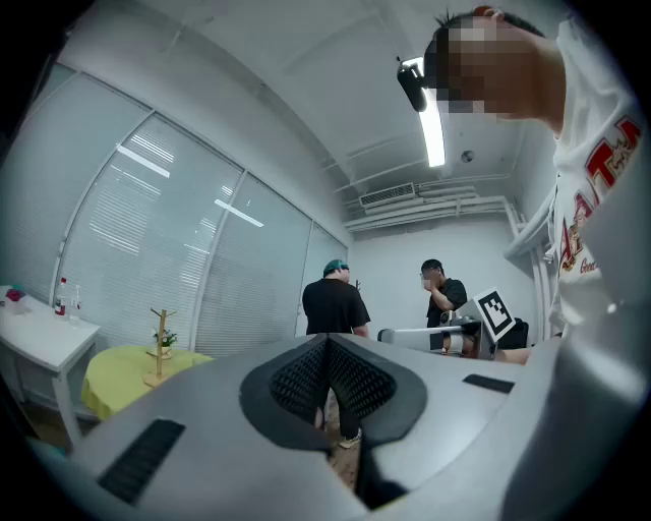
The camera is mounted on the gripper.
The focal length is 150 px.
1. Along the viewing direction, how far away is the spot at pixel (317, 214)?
2.225 metres
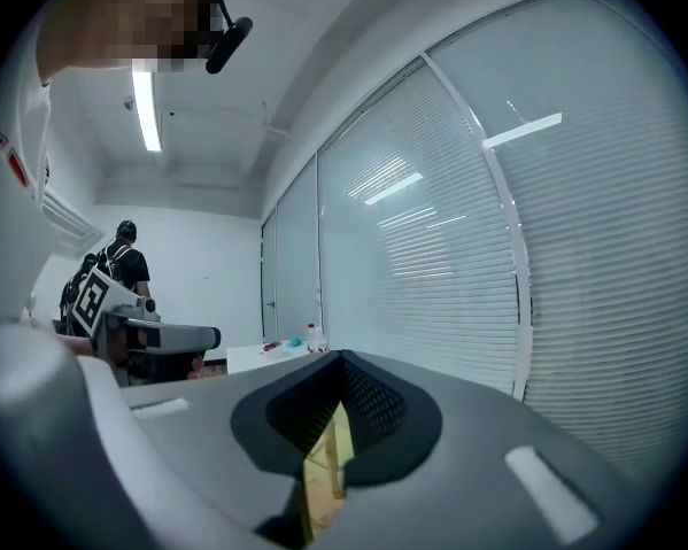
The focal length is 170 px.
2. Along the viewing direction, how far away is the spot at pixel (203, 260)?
2.359 metres
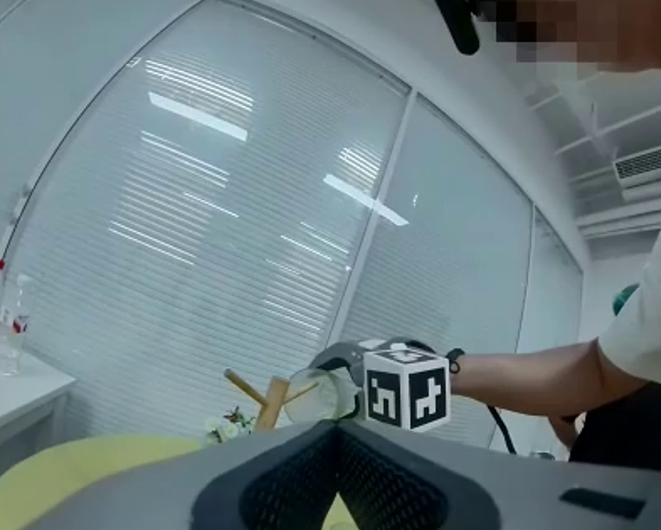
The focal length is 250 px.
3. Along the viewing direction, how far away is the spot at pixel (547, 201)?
1.526 metres
